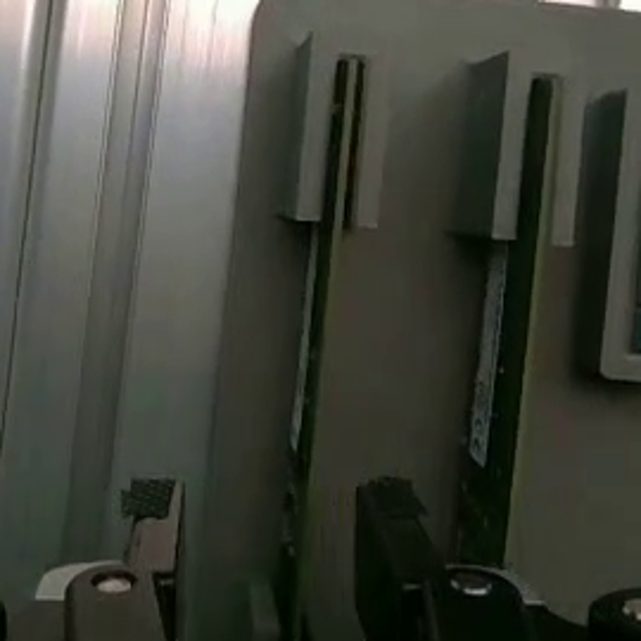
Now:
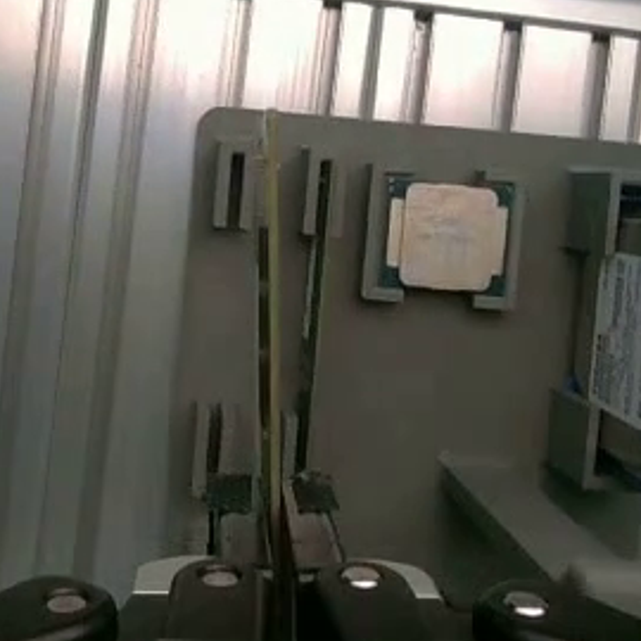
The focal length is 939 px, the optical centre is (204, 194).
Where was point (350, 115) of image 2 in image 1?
[574, 0]
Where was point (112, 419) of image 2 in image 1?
hidden
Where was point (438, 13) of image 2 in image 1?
out of view
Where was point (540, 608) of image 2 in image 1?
on the gripper
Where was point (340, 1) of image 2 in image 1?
out of view
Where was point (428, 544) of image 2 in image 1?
out of view
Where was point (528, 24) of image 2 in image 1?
out of view
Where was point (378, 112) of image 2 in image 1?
[632, 1]
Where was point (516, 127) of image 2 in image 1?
out of view
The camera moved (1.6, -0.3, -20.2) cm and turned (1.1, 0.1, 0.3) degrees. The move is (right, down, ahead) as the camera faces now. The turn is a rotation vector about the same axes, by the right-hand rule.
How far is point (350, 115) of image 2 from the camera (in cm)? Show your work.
Match in image 1: (574, 0)
Lens distortion: small
Without the rotation = (574, 0) rotated by (-1.1, -0.1, -0.3) degrees = (570, 17)
Disparity in x = 570 − 350 = 220 px
Pixels from centre = 570 − 204 = 366 px
Depth = (focal length × move right − pixels from centre × move ahead) / disparity = (939 × 1.6 − 366 × (-20.2)) / 220 = (1502.4 − (-7393.2)) / 220 = 8895.6 / 220 = 40.4 cm
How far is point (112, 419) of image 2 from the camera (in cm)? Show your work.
Match in image 1: hidden, so can't triangulate
Estimated depth ≈ 40.0 cm
